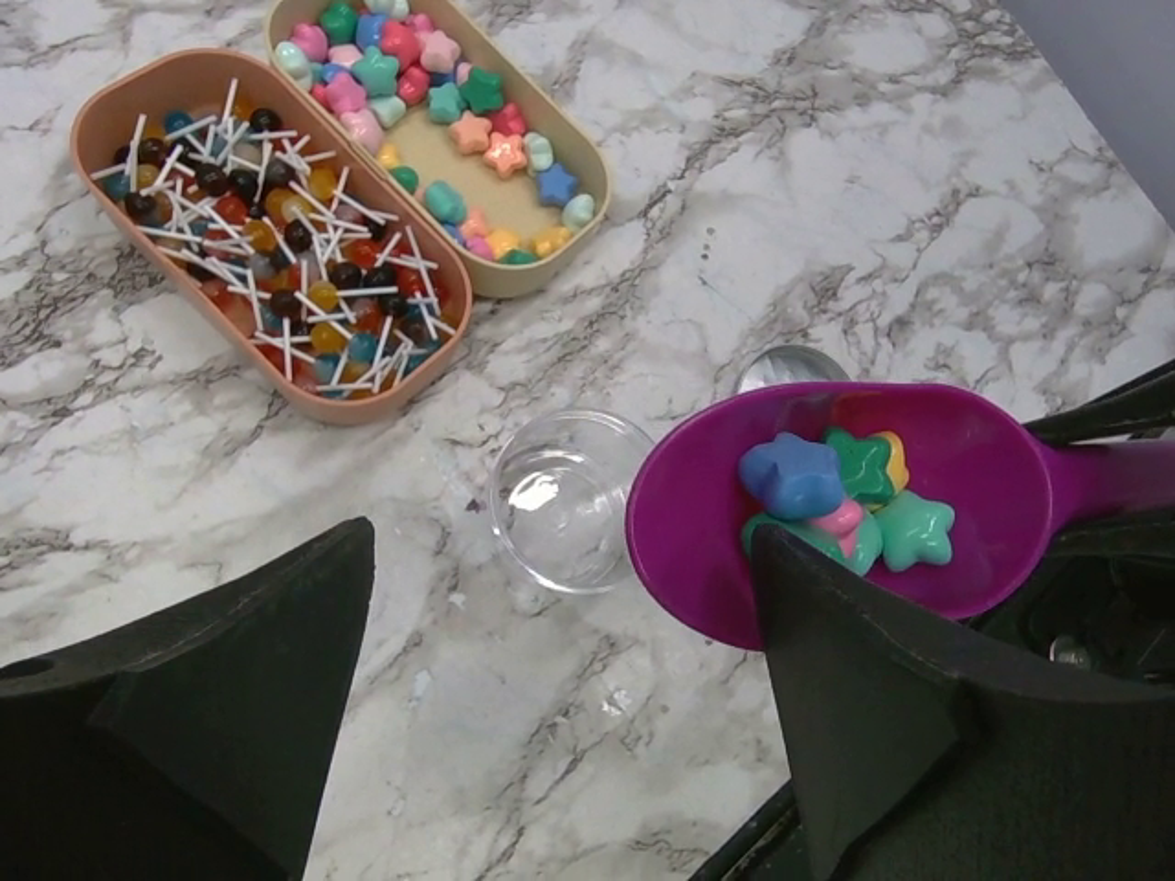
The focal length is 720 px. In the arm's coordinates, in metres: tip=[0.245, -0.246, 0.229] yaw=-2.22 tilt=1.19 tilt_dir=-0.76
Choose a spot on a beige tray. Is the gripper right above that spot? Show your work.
Beige tray: at (511, 206)
Where the gripper would land: (457, 615)
Error right in the picture ≈ 0.015 m
Error up in the picture ≈ 0.223 m
Picture right, in the arm's axes = (cos(yaw), sin(yaw)) = (cos(-2.22), sin(-2.22)) = (-0.605, -0.797)
Picture up, in the arm's axes = (-sin(yaw), cos(yaw)) = (0.797, -0.605)
Move = error right * picture right + error up * picture up = 0.015 * (-0.605, -0.797) + 0.223 * (0.797, -0.605) = (0.169, -0.147) m
Goal = tip + move = (0.245, -0.246) + (0.169, -0.147) = (0.414, -0.393) m
Distance to move = sqrt(0.169^2 + (-0.147)^2) = 0.224 m
Lined up (within 0.02 m)? 0.224 >= 0.02, so no
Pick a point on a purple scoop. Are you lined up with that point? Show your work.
Purple scoop: at (1014, 490)
Where the gripper would land: (457, 615)
Error right in the picture ≈ 0.123 m
Error up in the picture ≈ 0.020 m
Picture right, in the arm's axes = (cos(yaw), sin(yaw)) = (cos(-2.22), sin(-2.22)) = (-0.605, -0.797)
Picture up, in the arm's axes = (-sin(yaw), cos(yaw)) = (0.797, -0.605)
Move = error right * picture right + error up * picture up = 0.123 * (-0.605, -0.797) + 0.020 * (0.797, -0.605) = (-0.058, -0.110) m
Goal = tip + move = (0.245, -0.246) + (-0.058, -0.110) = (0.187, -0.356) m
Distance to move = sqrt((-0.058)^2 + (-0.110)^2) = 0.124 m
Lined up (within 0.02 m)? 0.124 >= 0.02, so no
